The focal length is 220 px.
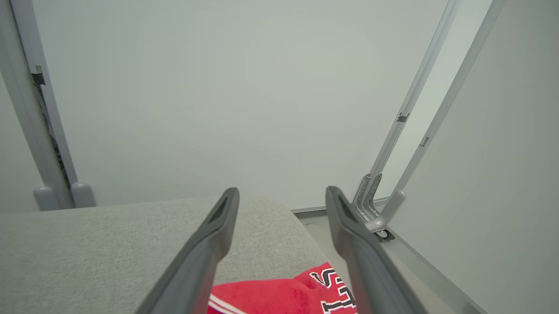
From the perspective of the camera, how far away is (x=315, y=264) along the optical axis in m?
0.284

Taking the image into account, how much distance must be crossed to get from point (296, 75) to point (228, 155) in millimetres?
289

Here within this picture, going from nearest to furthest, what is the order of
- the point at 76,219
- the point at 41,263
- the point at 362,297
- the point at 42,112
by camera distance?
the point at 362,297 → the point at 41,263 → the point at 76,219 → the point at 42,112

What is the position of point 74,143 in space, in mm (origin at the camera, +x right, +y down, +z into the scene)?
(-455, -68, 467)

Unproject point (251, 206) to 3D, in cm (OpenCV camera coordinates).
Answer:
(-4.7, 5.6, 36.7)

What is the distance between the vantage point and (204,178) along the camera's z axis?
2.129 feet

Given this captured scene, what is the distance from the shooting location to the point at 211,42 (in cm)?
46.8

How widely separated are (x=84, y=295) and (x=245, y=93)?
49.2 cm

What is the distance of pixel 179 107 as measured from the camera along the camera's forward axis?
0.521m

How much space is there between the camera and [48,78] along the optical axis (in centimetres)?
39.5

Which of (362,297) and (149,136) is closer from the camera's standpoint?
(362,297)

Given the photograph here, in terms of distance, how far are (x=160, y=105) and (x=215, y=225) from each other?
523 millimetres

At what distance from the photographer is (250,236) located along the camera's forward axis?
0.301 meters

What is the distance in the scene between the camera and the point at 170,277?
60mm

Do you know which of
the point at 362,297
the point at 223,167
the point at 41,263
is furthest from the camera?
the point at 223,167

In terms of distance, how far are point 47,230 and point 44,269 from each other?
60mm

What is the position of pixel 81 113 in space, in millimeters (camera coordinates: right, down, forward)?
(-421, -128, 445)

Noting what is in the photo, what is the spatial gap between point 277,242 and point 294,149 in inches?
16.77

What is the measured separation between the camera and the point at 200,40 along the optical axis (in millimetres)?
460

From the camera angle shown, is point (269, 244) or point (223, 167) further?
point (223, 167)

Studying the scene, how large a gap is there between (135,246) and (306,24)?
557mm

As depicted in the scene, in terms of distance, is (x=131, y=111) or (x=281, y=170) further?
(x=281, y=170)

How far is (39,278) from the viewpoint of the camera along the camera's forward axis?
7.36 inches
